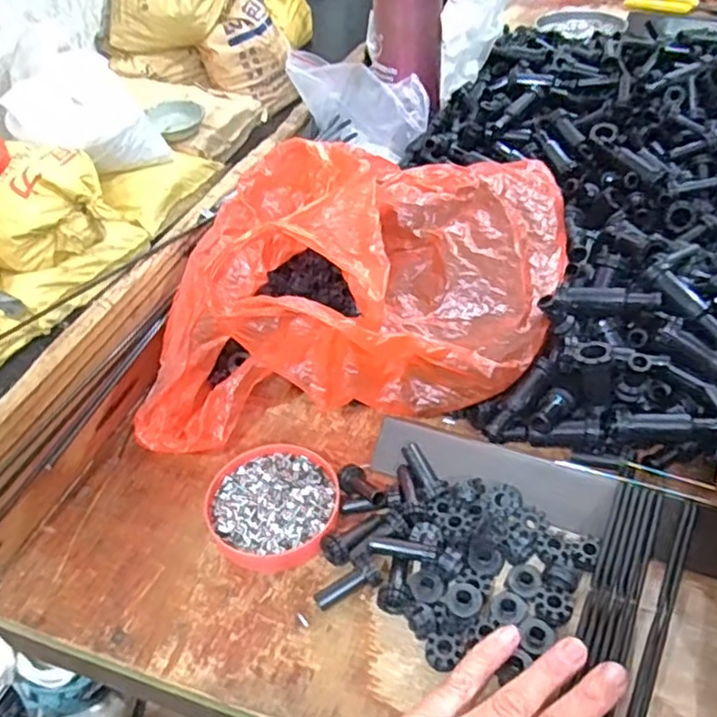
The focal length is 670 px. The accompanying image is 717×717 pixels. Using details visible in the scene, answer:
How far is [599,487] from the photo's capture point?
1.297 ft

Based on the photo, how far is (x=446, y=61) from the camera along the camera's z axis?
673mm

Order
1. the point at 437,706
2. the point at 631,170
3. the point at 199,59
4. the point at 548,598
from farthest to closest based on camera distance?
the point at 199,59 > the point at 631,170 > the point at 548,598 > the point at 437,706

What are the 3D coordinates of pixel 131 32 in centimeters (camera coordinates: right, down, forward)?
(-80.6, -115.7, 239.3)

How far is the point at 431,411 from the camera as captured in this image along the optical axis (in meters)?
0.454

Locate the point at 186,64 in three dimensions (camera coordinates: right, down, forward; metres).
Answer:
(-0.649, -1.108, 2.547)

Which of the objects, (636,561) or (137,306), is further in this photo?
(137,306)

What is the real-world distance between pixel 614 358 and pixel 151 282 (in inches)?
12.59

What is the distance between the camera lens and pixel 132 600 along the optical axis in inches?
15.32

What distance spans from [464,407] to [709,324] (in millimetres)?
164

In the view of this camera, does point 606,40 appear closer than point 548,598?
No

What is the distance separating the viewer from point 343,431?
47.2 cm

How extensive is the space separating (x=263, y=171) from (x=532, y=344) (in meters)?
0.232

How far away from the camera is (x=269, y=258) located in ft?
1.639

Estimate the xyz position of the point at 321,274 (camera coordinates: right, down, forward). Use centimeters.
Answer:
(-2.8, -6.4, 51.8)

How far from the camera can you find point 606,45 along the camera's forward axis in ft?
2.207

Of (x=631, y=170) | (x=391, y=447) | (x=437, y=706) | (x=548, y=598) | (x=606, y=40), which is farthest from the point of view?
(x=606, y=40)

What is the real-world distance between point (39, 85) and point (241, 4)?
847 mm

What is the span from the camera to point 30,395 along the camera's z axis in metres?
0.398

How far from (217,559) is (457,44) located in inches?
21.09

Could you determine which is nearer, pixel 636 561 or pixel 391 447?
pixel 636 561

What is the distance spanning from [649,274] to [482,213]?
0.122 metres

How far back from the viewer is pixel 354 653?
14.11 inches
